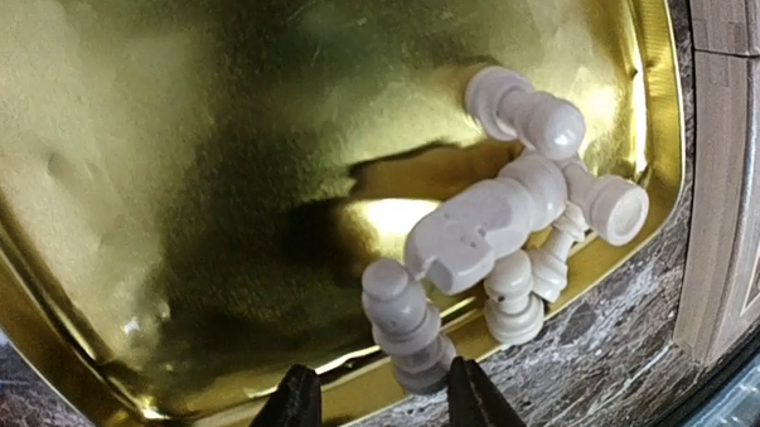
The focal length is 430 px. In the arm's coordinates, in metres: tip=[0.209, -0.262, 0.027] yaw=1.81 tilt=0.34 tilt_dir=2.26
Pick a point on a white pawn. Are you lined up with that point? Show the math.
White pawn: pixel (406, 324)
Where the gripper would land: (373, 357)
Error right in the picture: about 0.002 m
Error up in the picture: about 0.022 m
Picture right, in the arm's axes = (cos(yaw), sin(yaw)) = (cos(1.81), sin(1.81)) = (-0.237, 0.972)
Picture up, in the arm's axes = (-sin(yaw), cos(yaw)) = (-0.972, -0.237)
Move = error right * picture right + error up * picture up = 0.002 * (-0.237, 0.972) + 0.022 * (-0.972, -0.237) = (-0.022, -0.003) m
Target = tip + move = (0.209, -0.262) + (-0.022, -0.003) = (0.187, -0.265) m
Length of the move = sqrt((-0.022)^2 + (-0.003)^2) = 0.022 m
Lined up (within 0.02 m)? 0.022 >= 0.02, so no
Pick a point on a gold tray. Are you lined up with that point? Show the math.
Gold tray: pixel (232, 44)
Where the gripper would land: (373, 357)
Error right in the picture: about -0.024 m
Error up in the picture: about 0.077 m
Picture right, in the arm's axes = (cos(yaw), sin(yaw)) = (cos(1.81), sin(1.81)) = (-0.237, 0.972)
Picture up, in the arm's axes = (-sin(yaw), cos(yaw)) = (-0.972, -0.237)
Move = error right * picture right + error up * picture up = -0.024 * (-0.237, 0.972) + 0.077 * (-0.972, -0.237) = (-0.069, -0.042) m
Target = tip + move = (0.209, -0.262) + (-0.069, -0.042) = (0.140, -0.304) m
Length of the move = sqrt((-0.069)^2 + (-0.042)^2) = 0.081 m
Lined up (within 0.02 m)? 0.081 >= 0.02, so no
